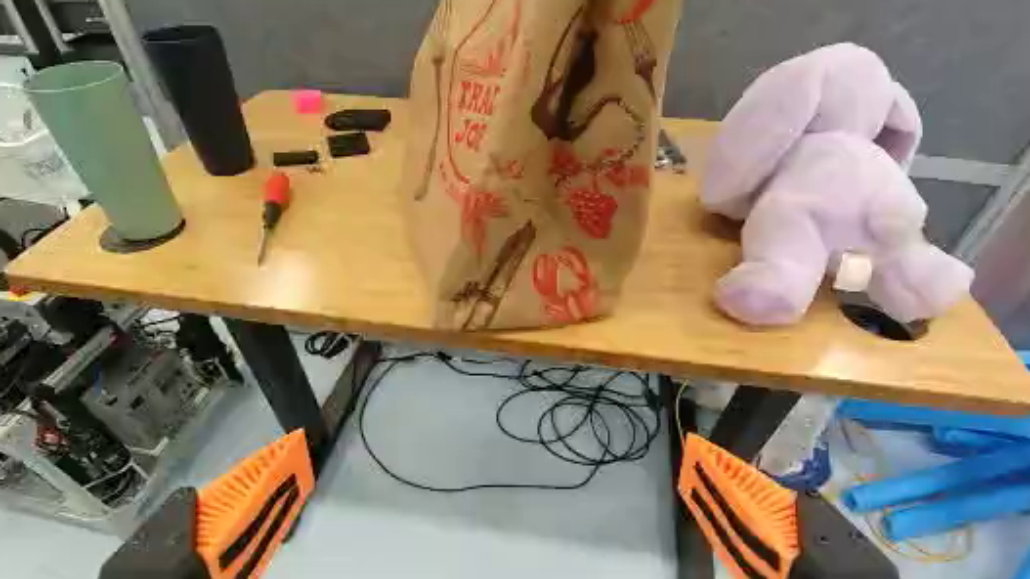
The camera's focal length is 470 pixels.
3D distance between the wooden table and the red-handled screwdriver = 208mm
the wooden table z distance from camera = 480mm
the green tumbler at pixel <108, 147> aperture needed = 82mm
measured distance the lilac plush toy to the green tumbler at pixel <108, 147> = 710mm
